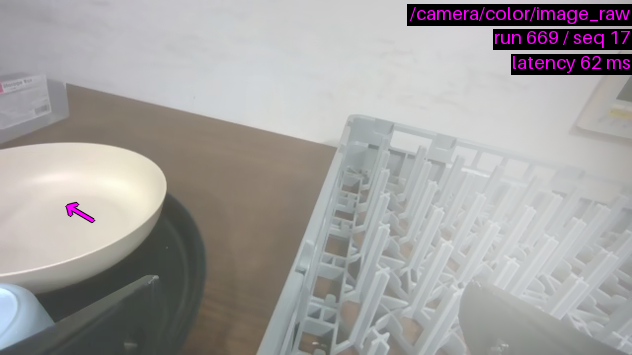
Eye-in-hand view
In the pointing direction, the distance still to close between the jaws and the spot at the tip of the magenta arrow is 22.9 centimeters.
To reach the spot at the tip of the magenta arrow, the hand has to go left.
